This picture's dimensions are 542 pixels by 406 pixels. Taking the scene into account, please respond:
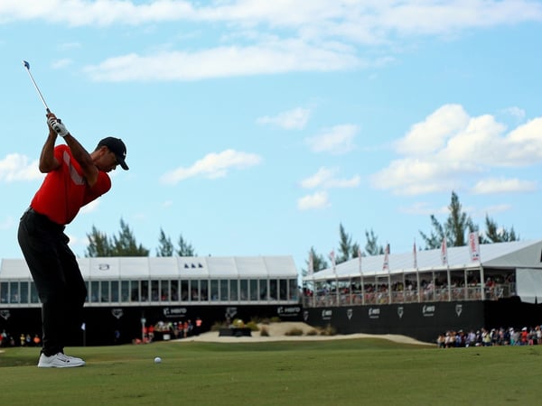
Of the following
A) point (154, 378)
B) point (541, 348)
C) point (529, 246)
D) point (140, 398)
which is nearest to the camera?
point (140, 398)

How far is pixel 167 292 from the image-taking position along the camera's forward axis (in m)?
73.2

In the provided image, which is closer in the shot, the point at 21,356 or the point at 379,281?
the point at 21,356

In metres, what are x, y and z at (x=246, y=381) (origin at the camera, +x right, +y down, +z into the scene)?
(-0.22, 1.55, 8.99)

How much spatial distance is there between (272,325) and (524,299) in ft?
63.2

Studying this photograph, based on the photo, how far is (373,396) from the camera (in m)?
7.52

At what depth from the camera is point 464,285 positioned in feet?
187

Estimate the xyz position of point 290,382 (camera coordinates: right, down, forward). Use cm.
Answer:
(16, 151, 865)

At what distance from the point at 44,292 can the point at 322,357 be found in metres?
3.70

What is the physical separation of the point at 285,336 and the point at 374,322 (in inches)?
213

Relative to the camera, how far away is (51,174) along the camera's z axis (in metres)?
10.8

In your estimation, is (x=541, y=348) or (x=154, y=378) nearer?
(x=154, y=378)

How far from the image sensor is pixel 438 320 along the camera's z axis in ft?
182

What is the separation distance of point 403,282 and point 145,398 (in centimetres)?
5649

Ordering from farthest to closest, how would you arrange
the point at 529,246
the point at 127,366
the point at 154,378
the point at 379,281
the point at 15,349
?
the point at 379,281
the point at 529,246
the point at 15,349
the point at 127,366
the point at 154,378

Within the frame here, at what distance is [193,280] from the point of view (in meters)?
73.5

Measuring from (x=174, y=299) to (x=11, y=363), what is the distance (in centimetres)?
4208

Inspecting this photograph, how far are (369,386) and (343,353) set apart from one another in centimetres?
709

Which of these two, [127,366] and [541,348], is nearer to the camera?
[127,366]

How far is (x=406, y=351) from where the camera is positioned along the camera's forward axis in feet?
49.1

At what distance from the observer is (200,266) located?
7478 centimetres

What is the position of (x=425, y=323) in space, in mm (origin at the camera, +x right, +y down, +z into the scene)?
(8503, 6620, 56679)

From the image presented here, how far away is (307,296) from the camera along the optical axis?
74154mm
